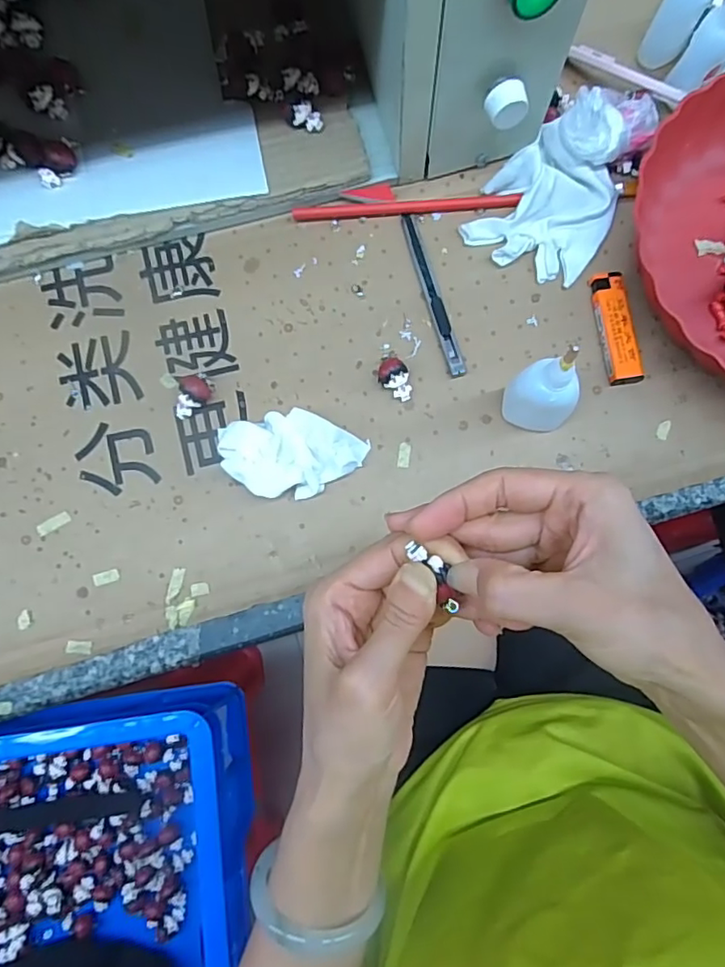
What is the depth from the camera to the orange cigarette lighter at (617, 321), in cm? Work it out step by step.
Edges: (603, 273), (628, 384)
Actual size across the line of sight ≈ 8.0 cm
Size in the image = √((628 - 603)² + (384 - 273)²) = 114 px
Focal length ≈ 560 px
Depth = focal length × actual size / size in the image = 560 × 8.0 / 114 = 39.3 cm
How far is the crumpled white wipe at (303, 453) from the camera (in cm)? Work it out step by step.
Edges: (217, 448), (370, 448)
Actual size across the line of sight ≈ 10.2 cm
Size in the image = 370 - 217 = 153 px
Depth = focal length × actual size / size in the image = 560 × 10.2 / 153 = 37.3 cm
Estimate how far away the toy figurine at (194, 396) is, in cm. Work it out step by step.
Edges: (189, 374), (189, 418)
Actual size across the line of sight ≈ 2.9 cm
Size in the image = 418 - 374 = 44 px
Depth = focal length × actual size / size in the image = 560 × 2.9 / 44 = 36.9 cm
